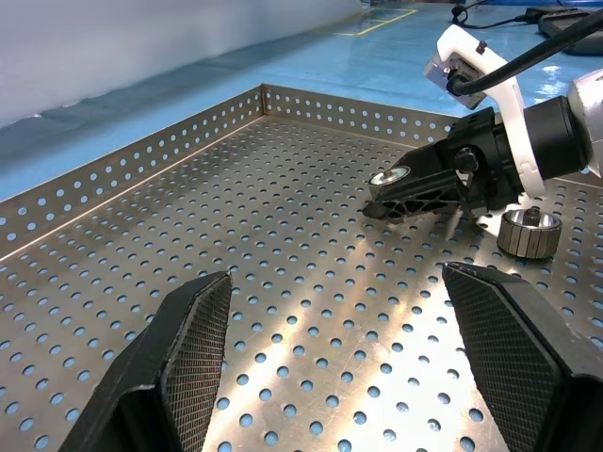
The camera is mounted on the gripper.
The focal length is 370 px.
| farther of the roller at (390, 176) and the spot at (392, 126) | the spot at (392, 126) |
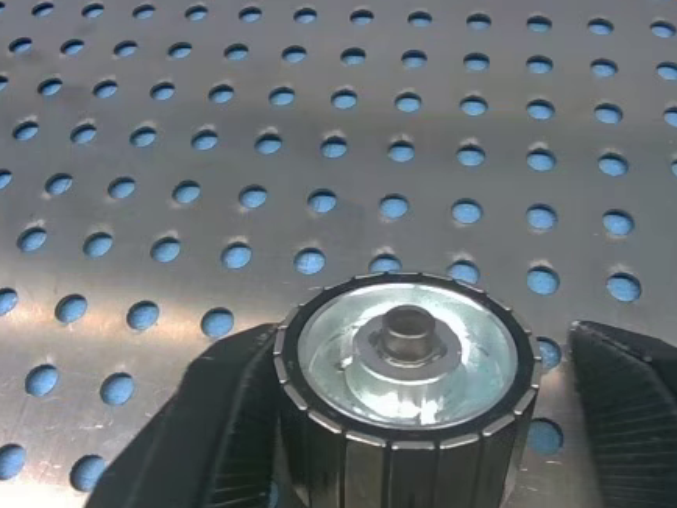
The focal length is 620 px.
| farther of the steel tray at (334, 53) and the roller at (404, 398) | the steel tray |
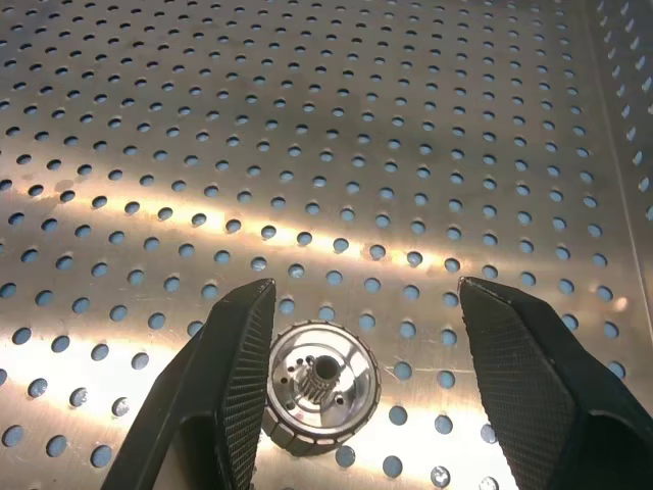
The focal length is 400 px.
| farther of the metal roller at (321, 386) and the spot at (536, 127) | the spot at (536, 127) |
